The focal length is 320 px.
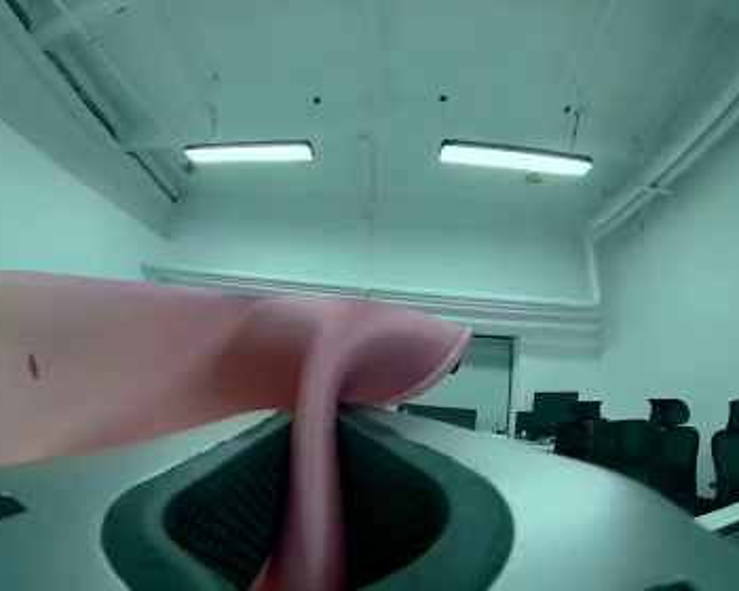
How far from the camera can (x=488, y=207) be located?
3.669 meters

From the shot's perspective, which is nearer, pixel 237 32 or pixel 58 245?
pixel 237 32

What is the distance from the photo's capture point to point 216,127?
274.5 centimetres

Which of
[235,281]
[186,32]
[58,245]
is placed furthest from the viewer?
[235,281]

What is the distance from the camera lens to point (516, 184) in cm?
329.1

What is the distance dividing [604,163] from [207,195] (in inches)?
190.15

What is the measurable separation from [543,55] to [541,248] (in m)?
2.160

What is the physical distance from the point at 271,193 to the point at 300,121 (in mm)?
1390

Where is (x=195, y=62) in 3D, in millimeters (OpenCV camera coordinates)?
(-1428, -1962, 1995)

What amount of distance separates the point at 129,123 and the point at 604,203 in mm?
5447

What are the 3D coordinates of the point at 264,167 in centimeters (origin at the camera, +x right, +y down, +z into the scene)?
(-120.1, -148.7, 338.3)

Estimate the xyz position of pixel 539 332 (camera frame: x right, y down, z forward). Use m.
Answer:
(1.934, 0.450, 3.557)

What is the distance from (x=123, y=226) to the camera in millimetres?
2963

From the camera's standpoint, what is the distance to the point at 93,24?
1.449 meters

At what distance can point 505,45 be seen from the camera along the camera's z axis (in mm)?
1828

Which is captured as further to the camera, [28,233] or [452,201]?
[452,201]

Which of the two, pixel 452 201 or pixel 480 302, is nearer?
pixel 480 302

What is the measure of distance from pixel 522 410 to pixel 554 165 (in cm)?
253.0

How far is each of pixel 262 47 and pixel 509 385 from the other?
4126 millimetres

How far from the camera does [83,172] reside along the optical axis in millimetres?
2301

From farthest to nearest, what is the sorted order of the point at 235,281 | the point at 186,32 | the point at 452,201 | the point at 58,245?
the point at 452,201
the point at 235,281
the point at 58,245
the point at 186,32

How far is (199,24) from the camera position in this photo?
1.660m

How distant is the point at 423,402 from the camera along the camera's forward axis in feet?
11.782
